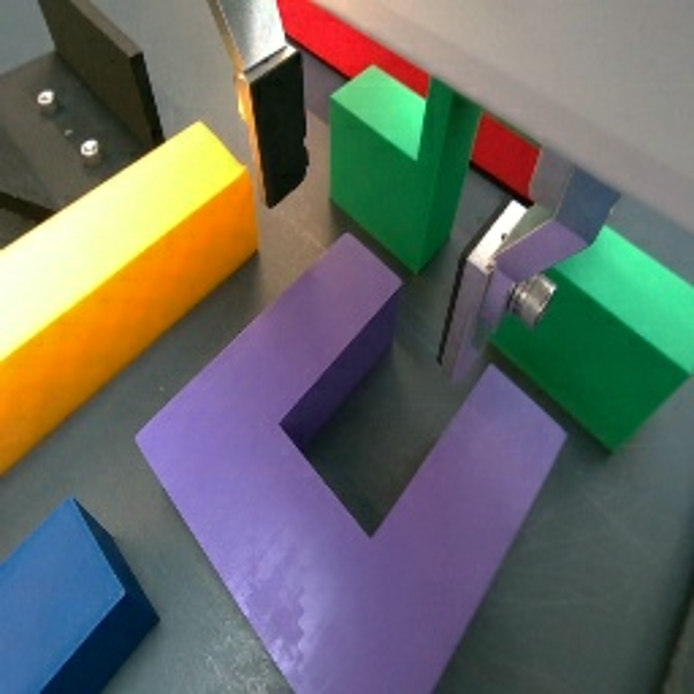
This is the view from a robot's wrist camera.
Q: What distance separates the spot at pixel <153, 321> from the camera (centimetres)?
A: The spot at pixel <153, 321> has a depth from the camera of 17.9 cm.
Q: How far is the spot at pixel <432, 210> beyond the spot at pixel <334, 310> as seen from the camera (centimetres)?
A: Compared with the spot at pixel <334, 310>, the spot at pixel <432, 210> is farther from the lens by 2.7 cm.
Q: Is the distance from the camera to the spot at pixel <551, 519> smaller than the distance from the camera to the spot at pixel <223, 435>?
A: nope
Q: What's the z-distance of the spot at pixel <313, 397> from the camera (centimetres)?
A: In this image, the depth of the spot at pixel <313, 397> is roughly 14.8 cm.
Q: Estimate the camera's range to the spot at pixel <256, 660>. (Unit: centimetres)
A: The distance from the camera to the spot at pixel <256, 660> is 13.2 cm.
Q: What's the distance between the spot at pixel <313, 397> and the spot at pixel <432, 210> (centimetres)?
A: The spot at pixel <313, 397> and the spot at pixel <432, 210> sit about 8.4 cm from each other.
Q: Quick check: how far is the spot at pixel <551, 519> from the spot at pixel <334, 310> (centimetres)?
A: The estimated distance from the spot at pixel <334, 310> to the spot at pixel <551, 519> is 9.9 cm.
